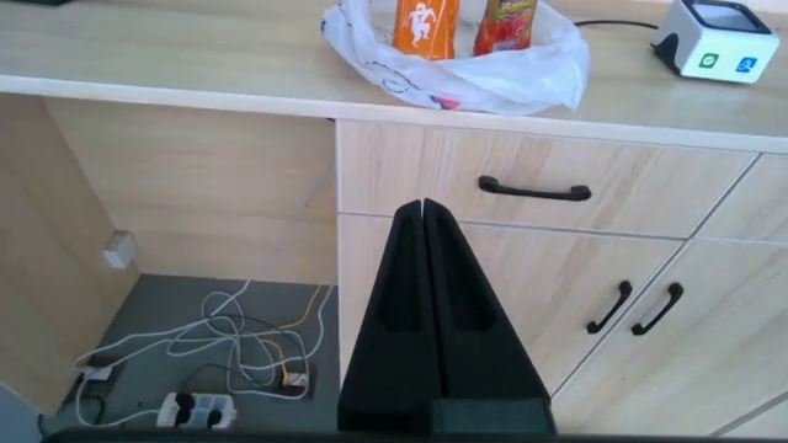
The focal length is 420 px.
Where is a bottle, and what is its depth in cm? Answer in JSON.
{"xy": [507, 22], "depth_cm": 45.4}
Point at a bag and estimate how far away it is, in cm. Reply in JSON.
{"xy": [507, 81], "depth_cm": 35.0}
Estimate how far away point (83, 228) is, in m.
1.093
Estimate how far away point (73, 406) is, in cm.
109.3
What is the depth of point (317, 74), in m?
0.451
